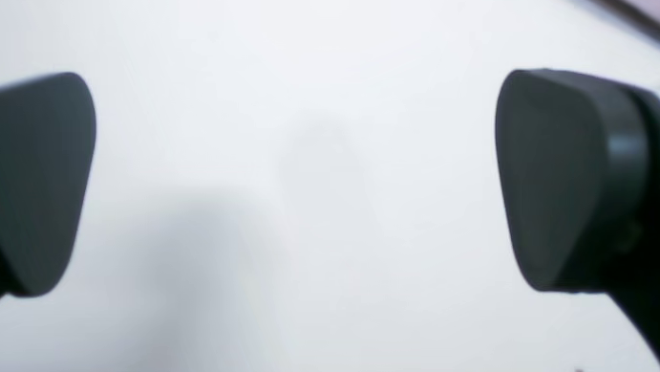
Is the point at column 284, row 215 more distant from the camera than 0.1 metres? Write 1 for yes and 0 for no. 1
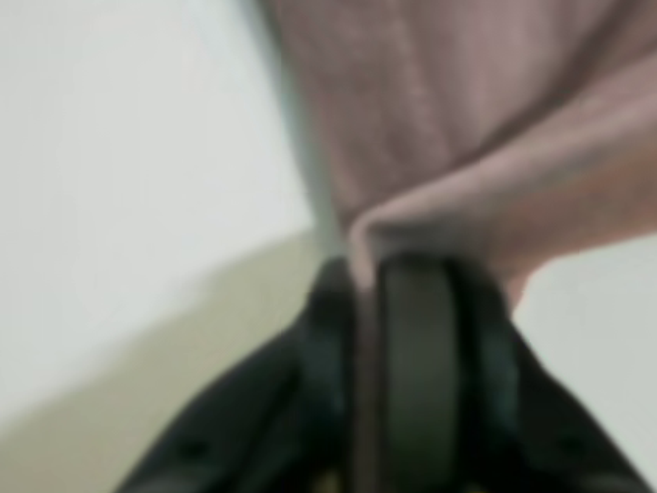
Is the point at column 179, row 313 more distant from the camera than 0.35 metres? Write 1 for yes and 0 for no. 0
